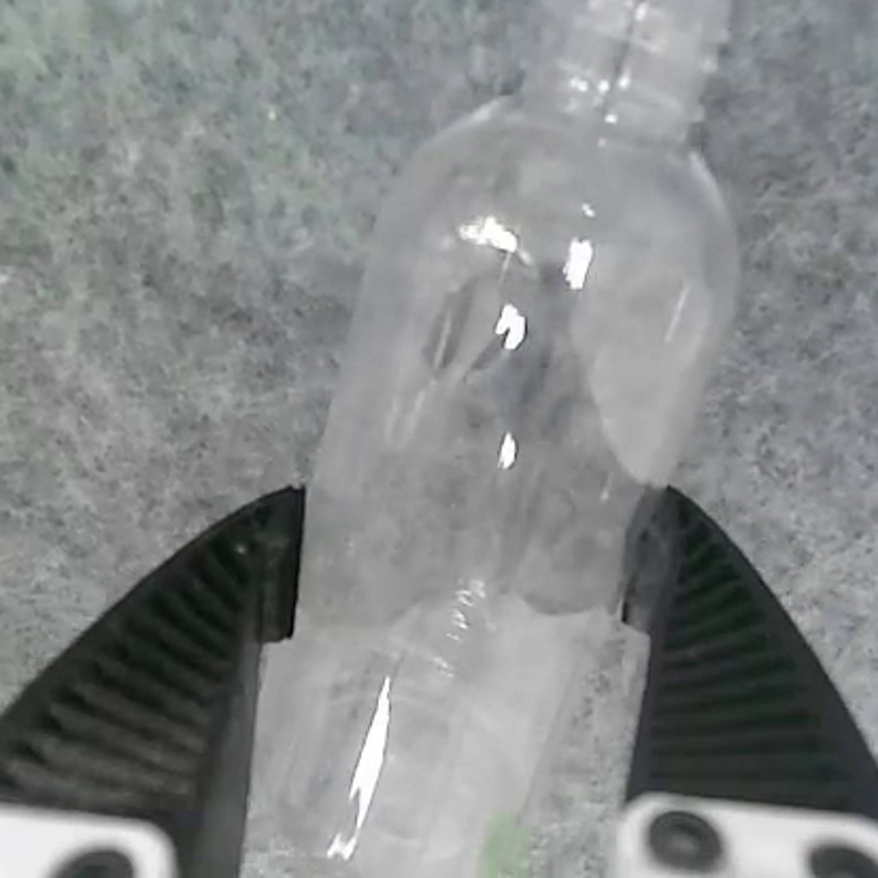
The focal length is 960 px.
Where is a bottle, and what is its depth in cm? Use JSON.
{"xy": [547, 302], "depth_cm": 12.3}
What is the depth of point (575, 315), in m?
0.124
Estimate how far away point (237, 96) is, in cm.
11.8
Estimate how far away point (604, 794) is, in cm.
16.4
